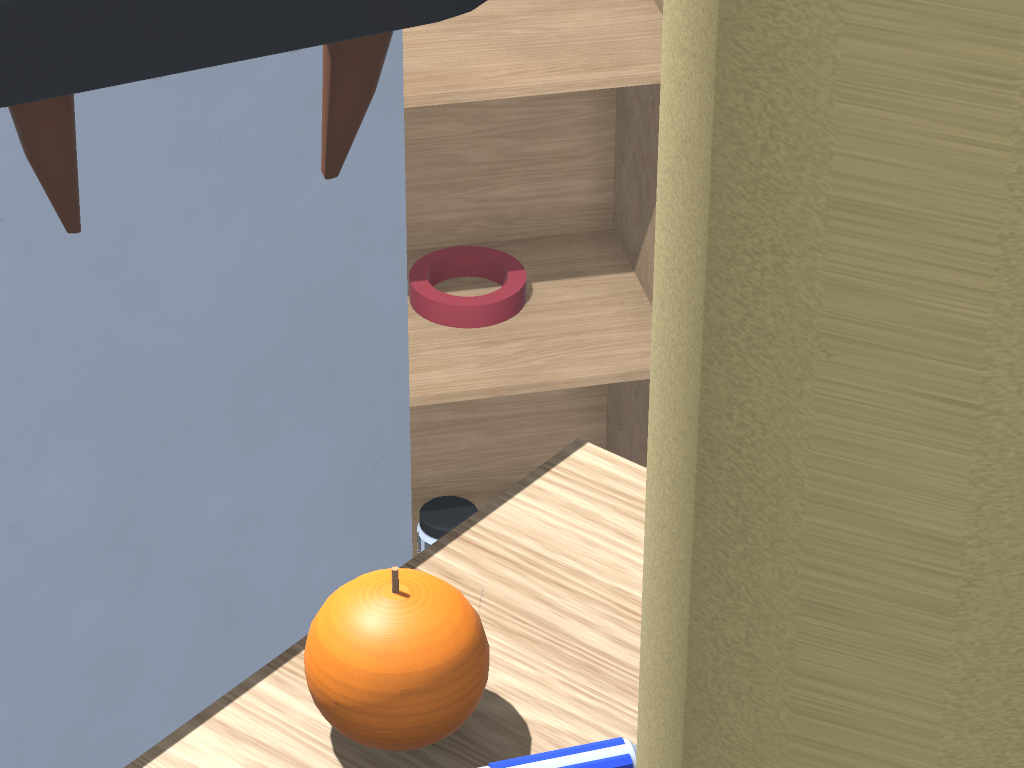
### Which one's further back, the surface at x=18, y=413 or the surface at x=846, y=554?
surface at x=18, y=413

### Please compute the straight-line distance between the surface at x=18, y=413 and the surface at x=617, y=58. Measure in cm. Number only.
128.1

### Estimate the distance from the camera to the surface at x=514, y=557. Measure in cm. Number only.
104.0

